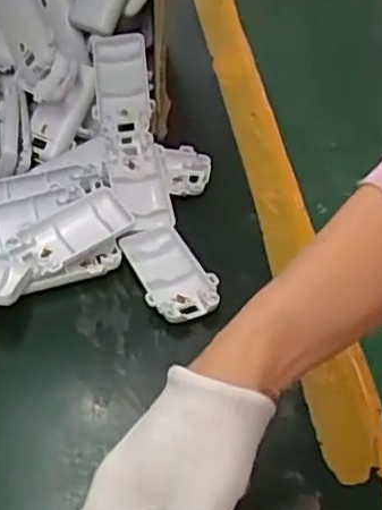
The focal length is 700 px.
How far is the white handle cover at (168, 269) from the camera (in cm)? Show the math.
Endpoints: (152, 228), (196, 319)
Actual size ≈ 7.5 cm
Size in pixels = √((196 − 152)² + (319 − 228)²) = 101 px
Distance from the camera = focal length × actual size ÷ size in pixels = 700 × 7.5 ÷ 101 = 52.0 cm
